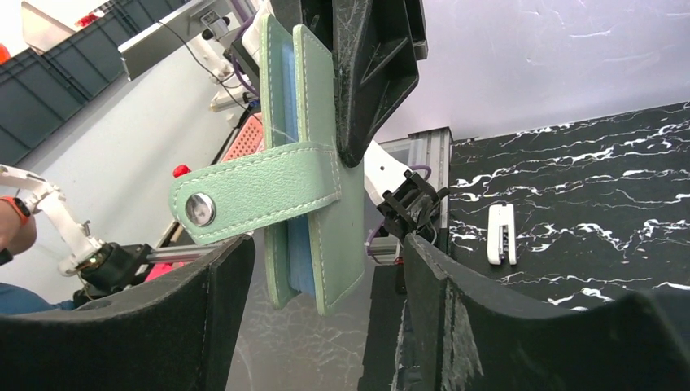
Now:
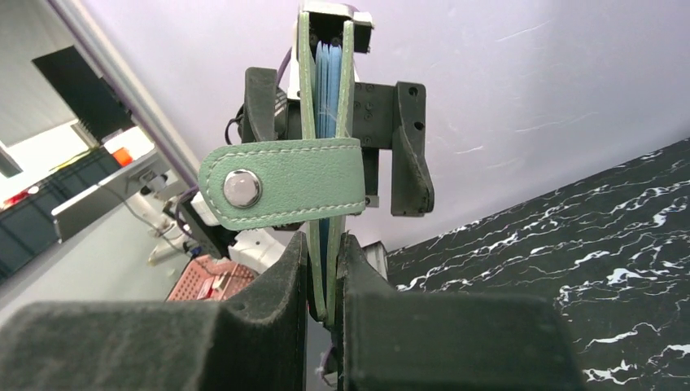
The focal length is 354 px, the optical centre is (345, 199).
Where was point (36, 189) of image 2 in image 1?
[101, 13]
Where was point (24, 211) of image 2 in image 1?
[94, 36]
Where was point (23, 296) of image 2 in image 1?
[104, 120]
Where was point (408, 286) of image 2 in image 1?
[469, 182]
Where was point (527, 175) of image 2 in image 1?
[654, 77]
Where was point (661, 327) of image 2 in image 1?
out of view
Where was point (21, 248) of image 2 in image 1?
[96, 73]
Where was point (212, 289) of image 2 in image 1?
hidden
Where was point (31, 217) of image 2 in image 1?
[101, 44]
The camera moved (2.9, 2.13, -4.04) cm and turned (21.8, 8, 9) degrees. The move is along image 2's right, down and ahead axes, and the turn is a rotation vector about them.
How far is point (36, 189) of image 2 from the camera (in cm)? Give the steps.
Match in image 1: (101, 13)
Lens distortion: small
With the camera's turn undone = (101, 13) rotated by (-21.8, -8, -9) degrees = (34, 194)
Disparity in y = 194 − 189 = 5 px, too small to triangulate
Depth ≈ 219.8 cm
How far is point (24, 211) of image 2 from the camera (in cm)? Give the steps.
Match in image 1: (94, 36)
Lens distortion: small
With the camera's turn undone = (94, 36) rotated by (-21.8, -8, -9) degrees = (22, 216)
Disparity in y = 216 − 211 = 5 px, too small to triangulate
Depth ≈ 204.3 cm
